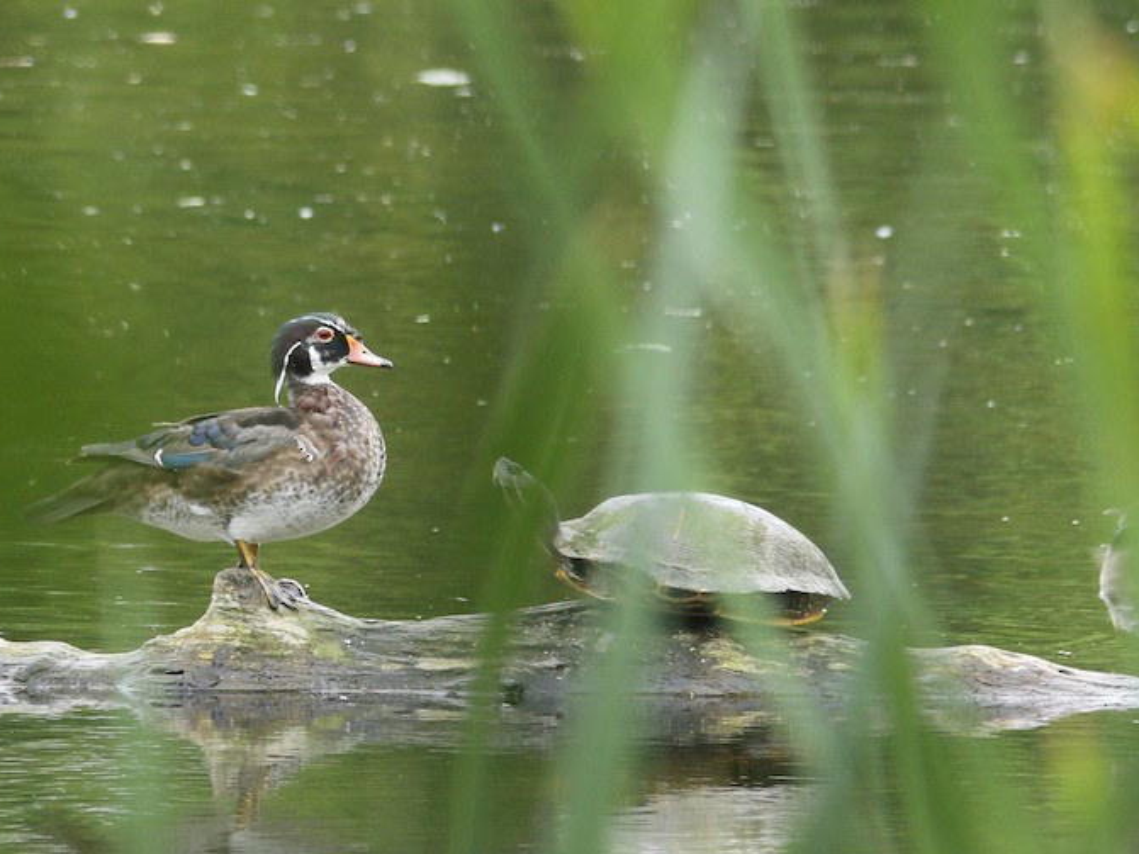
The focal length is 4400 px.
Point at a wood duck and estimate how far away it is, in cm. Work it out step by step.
Location: (252, 460)
Endpoints: (31, 518), (386, 367)
Span in the image = sqrt((386 - 31)**2 + (518 - 367)**2) = 386 px
Real span ~ 42.4 cm
Depth = focal length * real span / span in the image = 4400 * 42.4 / 386 = 483.3 cm
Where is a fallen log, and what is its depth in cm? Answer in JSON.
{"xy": [459, 669], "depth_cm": 478.0}
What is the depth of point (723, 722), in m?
4.702
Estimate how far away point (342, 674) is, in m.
4.762
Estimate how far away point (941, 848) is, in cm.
202.0
